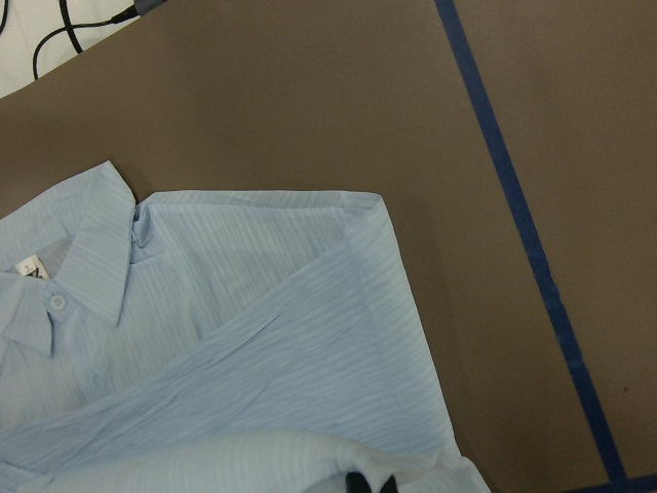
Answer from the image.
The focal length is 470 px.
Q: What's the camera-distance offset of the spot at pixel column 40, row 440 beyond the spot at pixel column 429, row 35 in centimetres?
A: 9.8cm
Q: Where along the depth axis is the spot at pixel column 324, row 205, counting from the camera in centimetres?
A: 31.7cm
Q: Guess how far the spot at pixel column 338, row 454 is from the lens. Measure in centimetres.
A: 16.7cm
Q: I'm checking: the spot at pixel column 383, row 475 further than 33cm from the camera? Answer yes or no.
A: no
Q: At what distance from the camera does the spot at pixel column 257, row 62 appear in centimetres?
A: 32.7cm
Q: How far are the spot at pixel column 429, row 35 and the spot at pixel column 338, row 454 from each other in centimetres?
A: 24.8cm
